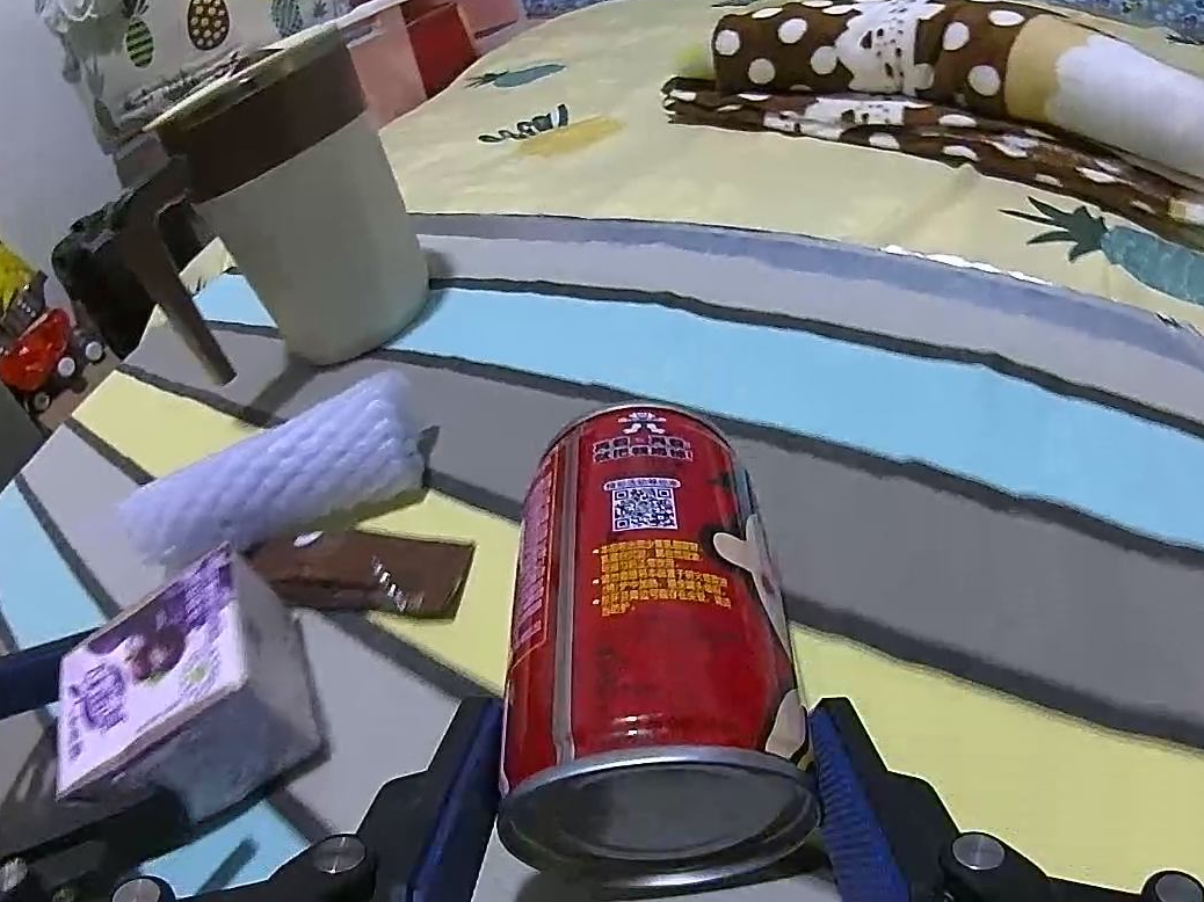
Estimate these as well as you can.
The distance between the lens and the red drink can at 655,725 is 93 millimetres.
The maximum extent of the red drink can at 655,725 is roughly 91 millimetres.
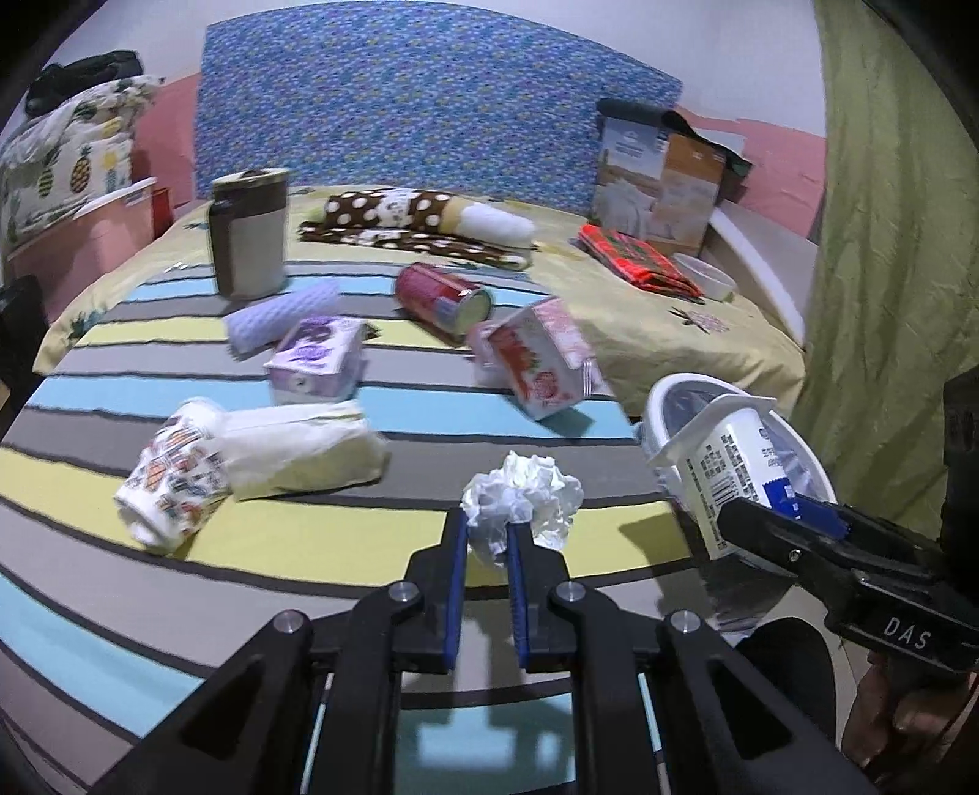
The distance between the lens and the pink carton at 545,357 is 239 millimetres.
